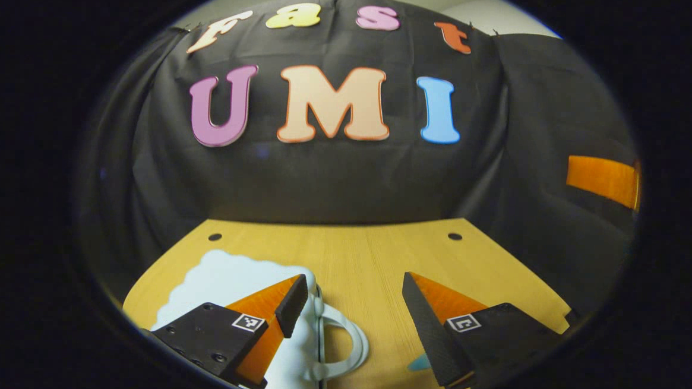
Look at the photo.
From the camera's point of view, is pixel column 395, row 91 or pixel column 497, row 151 farther away?
pixel column 497, row 151
How far back from the lens is the wooden table at column 363, row 252?
49.7cm
How much is the distance from the wooden table at column 363, row 252 to pixel column 463, row 78?
82.0cm
